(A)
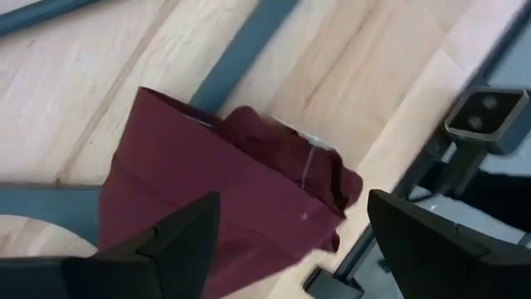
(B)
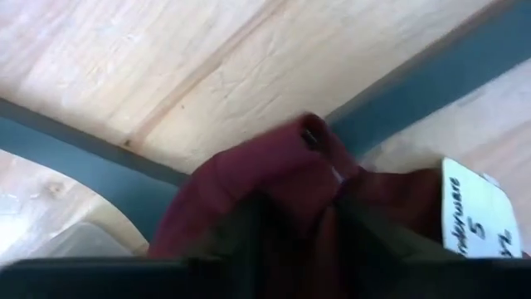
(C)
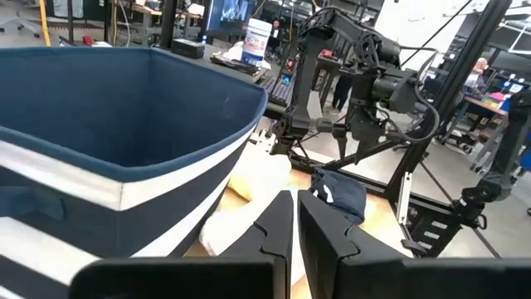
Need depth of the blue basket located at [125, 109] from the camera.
around 53cm
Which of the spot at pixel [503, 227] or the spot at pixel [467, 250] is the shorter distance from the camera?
the spot at pixel [467, 250]
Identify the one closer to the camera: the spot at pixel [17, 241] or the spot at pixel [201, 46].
the spot at pixel [17, 241]
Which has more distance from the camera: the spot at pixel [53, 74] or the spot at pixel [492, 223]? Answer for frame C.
the spot at pixel [492, 223]
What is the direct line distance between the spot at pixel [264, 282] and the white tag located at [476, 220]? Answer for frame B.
around 8cm
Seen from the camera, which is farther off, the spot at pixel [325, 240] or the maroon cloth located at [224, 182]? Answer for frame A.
the spot at pixel [325, 240]
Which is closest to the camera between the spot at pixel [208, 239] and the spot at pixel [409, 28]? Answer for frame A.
the spot at pixel [208, 239]
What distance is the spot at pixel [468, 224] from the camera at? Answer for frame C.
around 82cm
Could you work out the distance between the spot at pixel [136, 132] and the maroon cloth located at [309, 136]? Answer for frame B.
around 8cm
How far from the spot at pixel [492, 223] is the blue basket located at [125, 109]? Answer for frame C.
around 390cm
